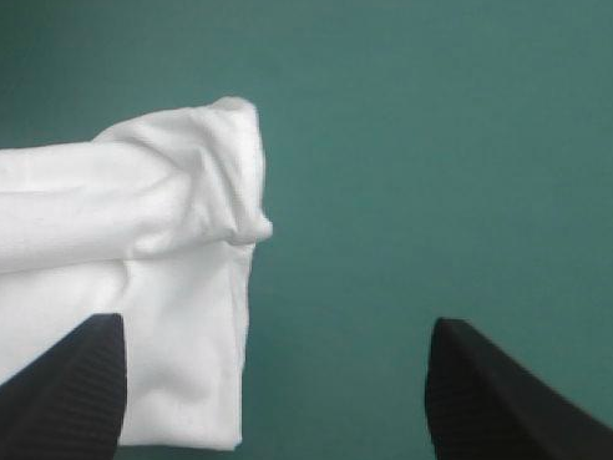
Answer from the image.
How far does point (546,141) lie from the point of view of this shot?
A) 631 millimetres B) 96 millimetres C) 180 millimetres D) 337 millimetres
D)
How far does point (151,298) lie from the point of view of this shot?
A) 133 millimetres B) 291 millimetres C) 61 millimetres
B)
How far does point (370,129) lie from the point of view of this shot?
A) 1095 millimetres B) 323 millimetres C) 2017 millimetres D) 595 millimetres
B)
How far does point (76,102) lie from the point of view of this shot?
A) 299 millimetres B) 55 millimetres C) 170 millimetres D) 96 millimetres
A)
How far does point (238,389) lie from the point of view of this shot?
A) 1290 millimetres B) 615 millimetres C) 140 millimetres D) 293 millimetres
D)
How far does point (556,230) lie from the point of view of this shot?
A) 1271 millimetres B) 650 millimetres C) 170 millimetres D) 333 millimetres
D)
